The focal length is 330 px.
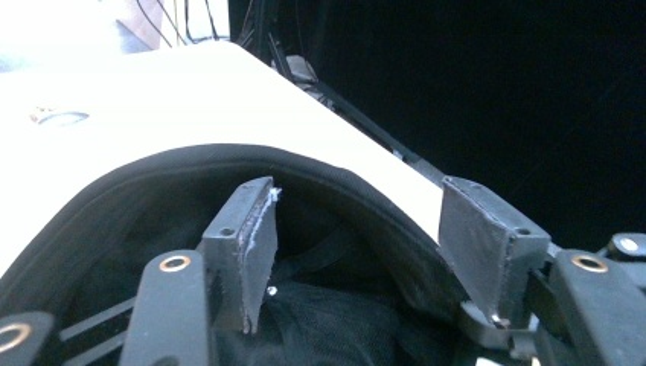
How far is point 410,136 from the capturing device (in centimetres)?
135.3

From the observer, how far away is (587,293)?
5.5cm

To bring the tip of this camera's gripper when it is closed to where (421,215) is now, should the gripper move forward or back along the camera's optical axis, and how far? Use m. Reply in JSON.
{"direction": "forward", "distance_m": 0.206}

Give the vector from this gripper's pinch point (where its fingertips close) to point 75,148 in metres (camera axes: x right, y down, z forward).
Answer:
(-0.225, -0.037, 0.171)

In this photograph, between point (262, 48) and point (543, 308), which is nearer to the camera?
point (543, 308)

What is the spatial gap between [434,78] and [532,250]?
1218 millimetres

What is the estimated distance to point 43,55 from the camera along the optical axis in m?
1.26

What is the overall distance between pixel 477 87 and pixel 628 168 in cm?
47.3

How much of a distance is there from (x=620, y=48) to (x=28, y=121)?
1.17 metres

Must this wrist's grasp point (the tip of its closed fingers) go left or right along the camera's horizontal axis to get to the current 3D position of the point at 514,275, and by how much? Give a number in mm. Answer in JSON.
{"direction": "right", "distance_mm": 33}

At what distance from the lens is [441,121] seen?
123.4cm

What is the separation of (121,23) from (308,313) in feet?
6.11

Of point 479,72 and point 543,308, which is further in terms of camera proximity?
point 479,72

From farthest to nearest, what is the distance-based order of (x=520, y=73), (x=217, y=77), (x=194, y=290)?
(x=520, y=73)
(x=217, y=77)
(x=194, y=290)

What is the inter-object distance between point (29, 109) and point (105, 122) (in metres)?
0.07

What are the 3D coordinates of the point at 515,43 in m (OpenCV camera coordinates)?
(0.561, -0.408, 0.957)

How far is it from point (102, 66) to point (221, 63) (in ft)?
0.45

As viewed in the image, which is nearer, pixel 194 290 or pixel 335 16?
pixel 194 290

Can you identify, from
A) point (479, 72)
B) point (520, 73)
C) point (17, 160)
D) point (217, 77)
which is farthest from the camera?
point (479, 72)

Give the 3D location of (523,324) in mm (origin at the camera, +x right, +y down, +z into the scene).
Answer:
(48, 34, 78)

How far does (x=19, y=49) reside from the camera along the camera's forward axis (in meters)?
1.26

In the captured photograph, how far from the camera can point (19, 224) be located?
226 mm

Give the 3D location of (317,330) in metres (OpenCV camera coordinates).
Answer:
(-0.003, 0.088, 0.199)

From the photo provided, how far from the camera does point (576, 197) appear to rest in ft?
3.42

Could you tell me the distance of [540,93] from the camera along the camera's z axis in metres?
0.98

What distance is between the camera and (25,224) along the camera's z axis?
22.6cm

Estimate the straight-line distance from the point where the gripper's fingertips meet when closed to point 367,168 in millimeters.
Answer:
242
